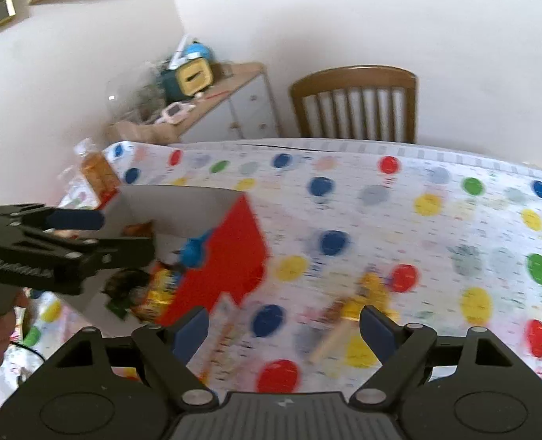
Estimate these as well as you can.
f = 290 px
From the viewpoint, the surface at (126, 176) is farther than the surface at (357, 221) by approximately 28.6 centimetres.
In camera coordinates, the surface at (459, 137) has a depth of 97.5 centimetres.
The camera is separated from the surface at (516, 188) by 35.8 centimetres.
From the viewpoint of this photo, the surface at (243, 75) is 111.7 centimetres away.
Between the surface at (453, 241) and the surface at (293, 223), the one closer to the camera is the surface at (453, 241).
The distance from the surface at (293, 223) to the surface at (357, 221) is 9.2 centimetres.
